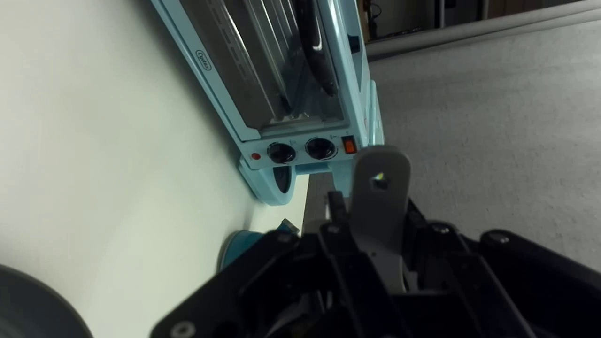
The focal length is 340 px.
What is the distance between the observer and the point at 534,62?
4.551 ft

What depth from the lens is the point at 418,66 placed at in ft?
5.36

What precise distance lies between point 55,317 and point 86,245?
2.47 inches

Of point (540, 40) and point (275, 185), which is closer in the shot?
point (275, 185)

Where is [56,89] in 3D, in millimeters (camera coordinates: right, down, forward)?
(-188, -61, 264)

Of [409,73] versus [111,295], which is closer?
[111,295]

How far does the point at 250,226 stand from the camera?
557 mm

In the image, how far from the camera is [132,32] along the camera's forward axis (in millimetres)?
345

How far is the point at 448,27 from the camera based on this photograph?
1678mm

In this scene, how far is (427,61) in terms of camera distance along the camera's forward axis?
5.356 feet

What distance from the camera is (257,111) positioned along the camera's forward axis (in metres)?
0.45

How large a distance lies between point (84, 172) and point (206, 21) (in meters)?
0.19

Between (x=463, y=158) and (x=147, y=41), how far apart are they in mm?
1143

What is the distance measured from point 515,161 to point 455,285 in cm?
125.7

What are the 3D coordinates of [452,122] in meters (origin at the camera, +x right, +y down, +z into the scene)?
(0.590, -0.185, 1.351)

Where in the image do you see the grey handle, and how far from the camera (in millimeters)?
[381,187], 143 millimeters

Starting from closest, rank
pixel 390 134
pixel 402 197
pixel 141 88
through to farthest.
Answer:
1. pixel 402 197
2. pixel 141 88
3. pixel 390 134

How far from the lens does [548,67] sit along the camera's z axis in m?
1.34
